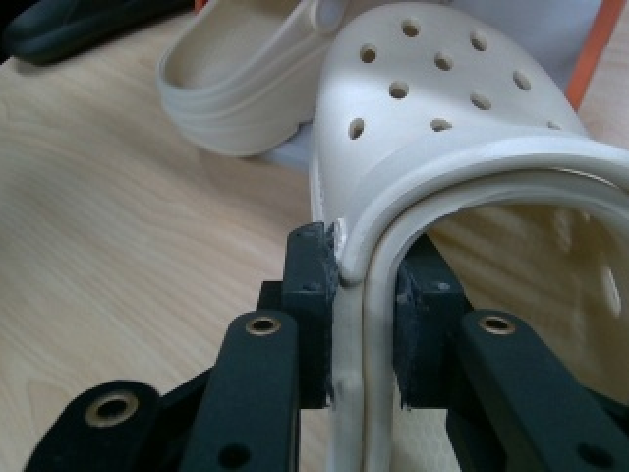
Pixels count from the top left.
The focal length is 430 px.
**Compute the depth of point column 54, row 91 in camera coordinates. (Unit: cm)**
38.3 centimetres.

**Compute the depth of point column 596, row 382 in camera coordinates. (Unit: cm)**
15.9 centimetres.

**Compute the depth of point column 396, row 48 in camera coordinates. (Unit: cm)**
16.5 centimetres.

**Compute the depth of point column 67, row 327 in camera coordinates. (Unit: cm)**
24.8 centimetres.

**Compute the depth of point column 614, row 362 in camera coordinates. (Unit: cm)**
15.4 centimetres.

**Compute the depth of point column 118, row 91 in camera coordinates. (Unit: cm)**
35.8 centimetres.

